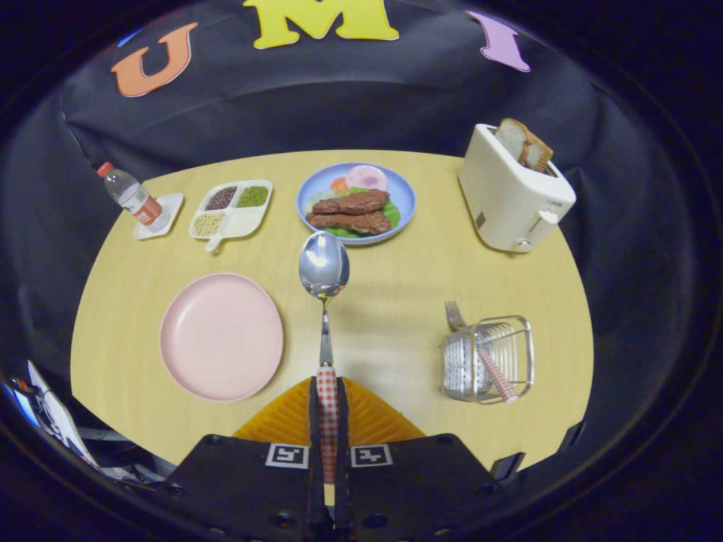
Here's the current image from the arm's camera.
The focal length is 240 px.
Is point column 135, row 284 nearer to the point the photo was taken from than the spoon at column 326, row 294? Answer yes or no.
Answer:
no
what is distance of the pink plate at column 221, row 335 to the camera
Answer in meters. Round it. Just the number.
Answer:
0.30
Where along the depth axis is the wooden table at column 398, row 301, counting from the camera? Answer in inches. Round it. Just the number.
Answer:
13
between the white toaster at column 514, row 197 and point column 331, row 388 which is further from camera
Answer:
white toaster at column 514, row 197
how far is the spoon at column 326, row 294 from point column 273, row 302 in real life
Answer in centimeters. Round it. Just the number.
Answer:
20
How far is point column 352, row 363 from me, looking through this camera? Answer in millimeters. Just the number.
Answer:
296
